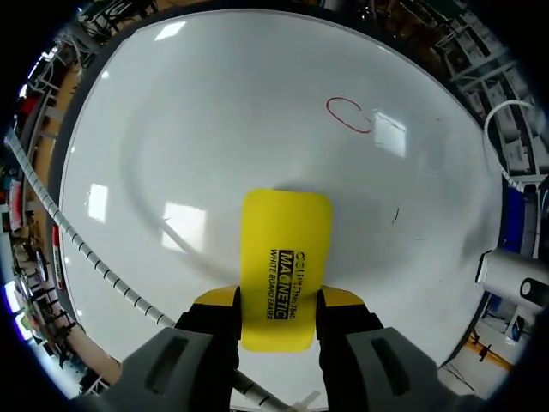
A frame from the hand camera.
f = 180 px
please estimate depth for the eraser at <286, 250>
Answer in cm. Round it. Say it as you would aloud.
Nine centimetres

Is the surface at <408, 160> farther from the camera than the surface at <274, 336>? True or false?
True

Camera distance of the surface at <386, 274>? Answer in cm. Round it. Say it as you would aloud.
Fifteen centimetres

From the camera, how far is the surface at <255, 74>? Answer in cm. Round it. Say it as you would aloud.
Thirteen centimetres

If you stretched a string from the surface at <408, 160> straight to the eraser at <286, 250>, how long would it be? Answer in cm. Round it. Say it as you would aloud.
Sixteen centimetres

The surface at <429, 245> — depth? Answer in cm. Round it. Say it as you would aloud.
Fifteen centimetres

